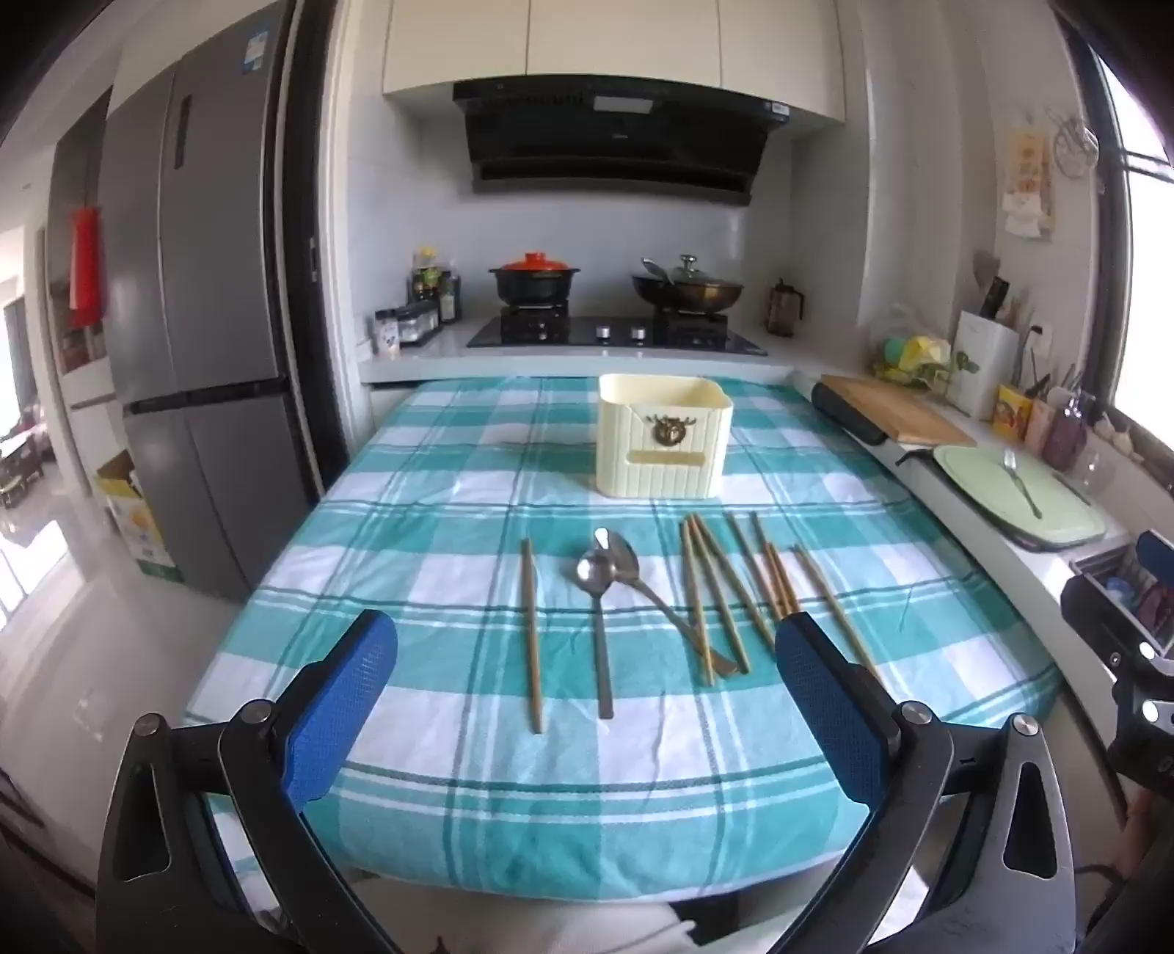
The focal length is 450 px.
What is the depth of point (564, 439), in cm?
67.1
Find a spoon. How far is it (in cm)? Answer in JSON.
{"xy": [593, 571], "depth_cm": 39.9}
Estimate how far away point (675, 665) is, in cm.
32.2
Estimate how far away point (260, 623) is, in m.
0.323
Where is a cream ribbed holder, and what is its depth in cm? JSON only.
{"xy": [662, 435], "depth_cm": 48.9}
